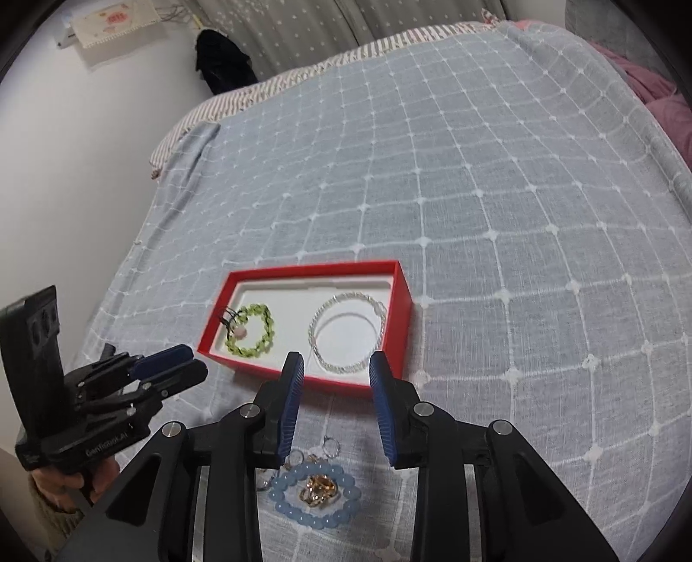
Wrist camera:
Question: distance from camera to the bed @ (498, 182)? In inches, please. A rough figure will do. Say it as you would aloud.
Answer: Eleven inches.

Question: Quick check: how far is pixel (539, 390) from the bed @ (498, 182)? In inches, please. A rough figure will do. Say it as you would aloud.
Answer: Ten inches.

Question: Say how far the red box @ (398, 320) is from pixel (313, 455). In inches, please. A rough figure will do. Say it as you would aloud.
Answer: Five inches.

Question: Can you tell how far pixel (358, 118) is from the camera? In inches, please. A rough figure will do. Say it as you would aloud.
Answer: Twenty inches.

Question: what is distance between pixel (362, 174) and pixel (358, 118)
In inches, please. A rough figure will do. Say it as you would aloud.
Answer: Nine inches.

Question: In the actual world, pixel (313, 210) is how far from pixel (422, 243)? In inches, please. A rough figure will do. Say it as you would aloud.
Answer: Seven inches.

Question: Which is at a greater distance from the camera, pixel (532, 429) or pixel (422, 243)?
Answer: Pixel (422, 243).

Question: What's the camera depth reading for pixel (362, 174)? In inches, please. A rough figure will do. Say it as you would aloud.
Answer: Fifteen inches.

